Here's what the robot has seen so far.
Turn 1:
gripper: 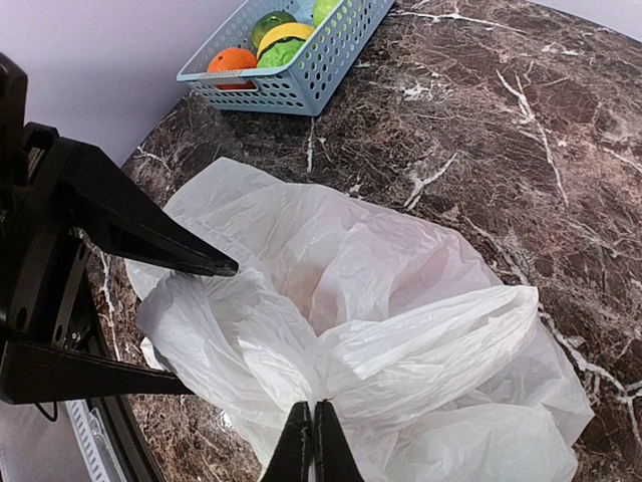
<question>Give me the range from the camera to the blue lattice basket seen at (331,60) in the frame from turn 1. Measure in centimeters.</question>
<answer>34.9 cm</answer>
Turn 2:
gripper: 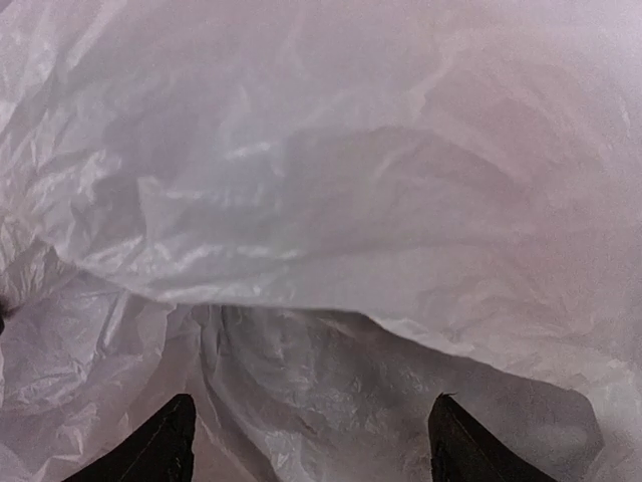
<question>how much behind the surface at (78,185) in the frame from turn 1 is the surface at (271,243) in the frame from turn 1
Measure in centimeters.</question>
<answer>9.1 cm</answer>
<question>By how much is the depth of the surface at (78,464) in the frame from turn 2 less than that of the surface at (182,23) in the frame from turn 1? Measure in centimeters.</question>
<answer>43.8 cm</answer>
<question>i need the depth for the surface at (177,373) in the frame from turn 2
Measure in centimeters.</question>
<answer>14.8 cm</answer>
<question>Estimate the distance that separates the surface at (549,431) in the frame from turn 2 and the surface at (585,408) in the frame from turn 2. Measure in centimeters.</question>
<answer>2.0 cm</answer>
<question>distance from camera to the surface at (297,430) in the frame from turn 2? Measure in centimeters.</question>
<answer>15.4 cm</answer>
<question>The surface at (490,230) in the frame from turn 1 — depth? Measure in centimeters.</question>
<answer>23.9 cm</answer>
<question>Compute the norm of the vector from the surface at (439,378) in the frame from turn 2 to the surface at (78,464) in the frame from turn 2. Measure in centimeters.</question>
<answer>14.9 cm</answer>
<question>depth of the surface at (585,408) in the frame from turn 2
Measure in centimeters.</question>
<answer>10.6 cm</answer>
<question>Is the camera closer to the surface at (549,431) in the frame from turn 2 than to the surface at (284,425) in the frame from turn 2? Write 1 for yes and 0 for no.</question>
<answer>1</answer>
